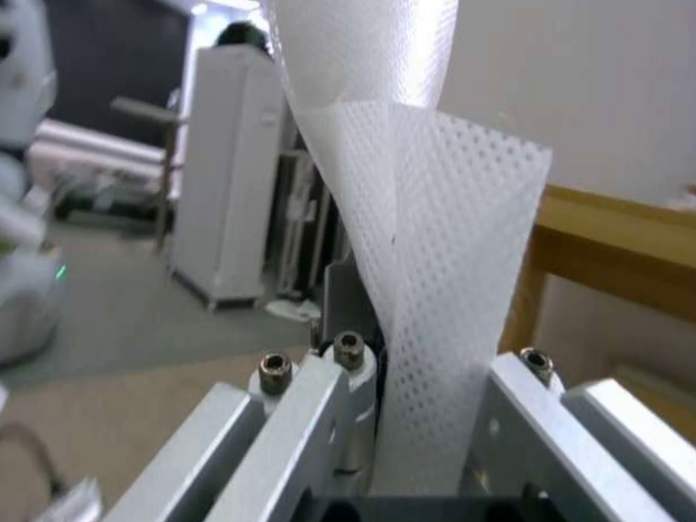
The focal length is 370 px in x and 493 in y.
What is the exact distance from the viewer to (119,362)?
1.306 meters

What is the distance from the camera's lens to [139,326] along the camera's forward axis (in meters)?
1.583

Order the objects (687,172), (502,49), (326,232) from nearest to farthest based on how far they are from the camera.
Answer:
(687,172) < (502,49) < (326,232)

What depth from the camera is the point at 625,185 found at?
1.514 meters

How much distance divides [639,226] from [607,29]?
2.696 ft

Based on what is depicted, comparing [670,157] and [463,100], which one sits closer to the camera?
[670,157]

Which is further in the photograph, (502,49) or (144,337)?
(502,49)

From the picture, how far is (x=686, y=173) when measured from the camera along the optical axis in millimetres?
1393

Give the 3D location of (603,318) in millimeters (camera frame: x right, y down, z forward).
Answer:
(1067, 180, 1535)

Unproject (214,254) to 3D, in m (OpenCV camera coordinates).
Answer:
(-0.721, -0.024, 1.983)

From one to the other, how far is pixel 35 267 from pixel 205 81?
3.857 ft

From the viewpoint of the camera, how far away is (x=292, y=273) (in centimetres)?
246.4

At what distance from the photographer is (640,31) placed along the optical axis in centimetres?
147.7

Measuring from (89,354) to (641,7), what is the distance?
2.336 m

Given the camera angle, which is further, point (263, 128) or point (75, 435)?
point (263, 128)

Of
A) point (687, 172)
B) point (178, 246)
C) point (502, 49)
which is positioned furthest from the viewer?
point (178, 246)

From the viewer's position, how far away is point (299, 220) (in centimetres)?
245.1

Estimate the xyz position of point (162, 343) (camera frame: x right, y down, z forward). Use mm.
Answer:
(-764, 256, 1505)

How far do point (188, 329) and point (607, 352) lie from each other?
5.939ft

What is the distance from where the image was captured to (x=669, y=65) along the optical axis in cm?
142.3

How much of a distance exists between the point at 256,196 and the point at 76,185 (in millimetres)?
1678

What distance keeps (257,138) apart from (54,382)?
1.217 m

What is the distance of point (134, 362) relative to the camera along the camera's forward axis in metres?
1.332
